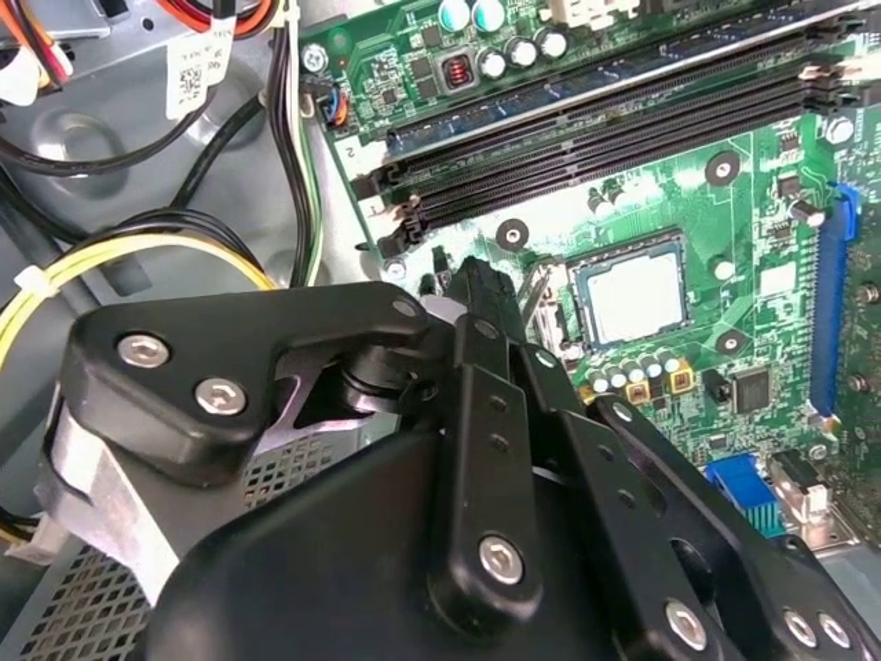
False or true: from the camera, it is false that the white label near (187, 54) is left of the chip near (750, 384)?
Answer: false
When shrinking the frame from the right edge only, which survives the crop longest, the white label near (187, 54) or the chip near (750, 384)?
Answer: the white label
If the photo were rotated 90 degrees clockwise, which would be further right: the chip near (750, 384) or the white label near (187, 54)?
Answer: the white label
